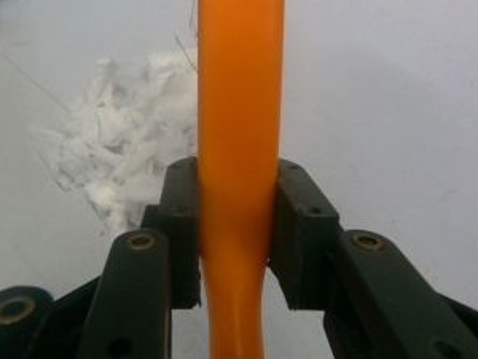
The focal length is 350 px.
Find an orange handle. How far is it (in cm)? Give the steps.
Position in the image: (241, 19)
Opposite edges: (198, 167), (276, 167)
Apparent size = 276 - 198 = 78 px
True size ≈ 2.0 cm
Distance = focal length × true size / apparent size = 350 × 2.0 / 78 = 9.0 cm
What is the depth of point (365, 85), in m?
0.241
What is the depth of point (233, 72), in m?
0.084
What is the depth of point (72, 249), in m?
0.216
